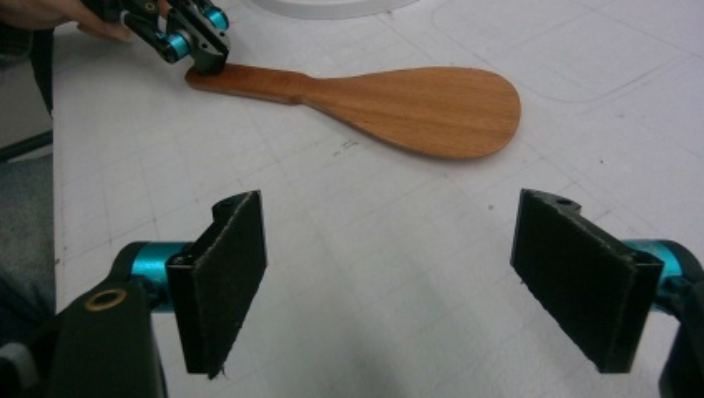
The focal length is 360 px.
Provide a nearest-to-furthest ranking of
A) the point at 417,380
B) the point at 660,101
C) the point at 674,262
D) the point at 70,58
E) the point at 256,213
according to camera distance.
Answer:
1. the point at 674,262
2. the point at 256,213
3. the point at 417,380
4. the point at 660,101
5. the point at 70,58

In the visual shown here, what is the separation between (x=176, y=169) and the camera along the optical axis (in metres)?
0.21

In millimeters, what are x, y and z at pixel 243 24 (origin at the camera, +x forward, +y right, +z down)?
(304, -92, -148)

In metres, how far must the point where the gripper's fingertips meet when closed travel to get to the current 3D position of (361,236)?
0.06

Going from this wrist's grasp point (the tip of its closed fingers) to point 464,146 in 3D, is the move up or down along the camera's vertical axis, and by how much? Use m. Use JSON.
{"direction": "up", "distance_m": 0.033}

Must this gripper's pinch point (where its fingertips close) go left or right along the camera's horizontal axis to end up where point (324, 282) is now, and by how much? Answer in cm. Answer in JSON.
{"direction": "left", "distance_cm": 2.1}

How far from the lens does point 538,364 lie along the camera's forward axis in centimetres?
13.0

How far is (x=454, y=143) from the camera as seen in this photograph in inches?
7.48

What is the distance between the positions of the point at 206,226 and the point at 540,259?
15.3 cm

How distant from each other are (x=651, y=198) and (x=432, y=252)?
104mm

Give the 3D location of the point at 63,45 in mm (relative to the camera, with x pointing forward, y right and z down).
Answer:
(319, -257, -136)

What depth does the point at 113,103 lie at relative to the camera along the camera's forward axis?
0.26 metres

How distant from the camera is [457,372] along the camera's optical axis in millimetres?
131

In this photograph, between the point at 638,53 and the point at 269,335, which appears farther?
the point at 638,53

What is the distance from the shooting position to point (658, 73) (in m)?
0.21

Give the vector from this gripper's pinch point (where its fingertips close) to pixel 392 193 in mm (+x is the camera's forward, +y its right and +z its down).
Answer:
(69, 12, -9)

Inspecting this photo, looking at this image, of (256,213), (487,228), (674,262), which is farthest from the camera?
(487,228)

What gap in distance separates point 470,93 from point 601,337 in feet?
0.54

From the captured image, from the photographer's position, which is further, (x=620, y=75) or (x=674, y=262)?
(x=620, y=75)

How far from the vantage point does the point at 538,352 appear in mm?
132

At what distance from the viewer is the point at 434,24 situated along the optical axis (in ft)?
0.89

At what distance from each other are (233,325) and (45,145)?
62.57 inches

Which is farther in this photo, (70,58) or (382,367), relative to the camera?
(70,58)

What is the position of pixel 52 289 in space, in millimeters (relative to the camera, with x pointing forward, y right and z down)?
(285, -239, 73)

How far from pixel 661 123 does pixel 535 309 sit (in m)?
0.13

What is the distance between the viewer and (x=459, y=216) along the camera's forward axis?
0.557 feet

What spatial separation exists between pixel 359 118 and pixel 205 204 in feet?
0.32
